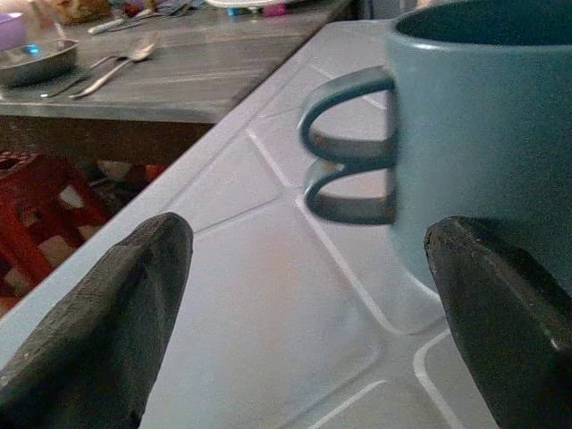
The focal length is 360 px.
For this image, determine the depth of pixel (x=121, y=57). Use inches. Return JSON.
Answer: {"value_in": 20.4}
Depth estimate for pixel (x=487, y=70), please. Use inches. Return JSON.
Answer: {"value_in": 3.1}
Is pixel (x=387, y=340) at a shallower depth than pixel (x=45, y=361)? Return JSON.
Answer: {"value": false}
Depth of pixel (x=346, y=376) from the viewer? Use inches. Return JSON.
Answer: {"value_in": 4.8}
From this vantage point, how far off is pixel (x=304, y=115)? Use inches. Return JSON.
Answer: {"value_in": 4.9}
i need the depth for pixel (x=279, y=300)
Use inches. Return JSON.
Answer: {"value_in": 5.9}
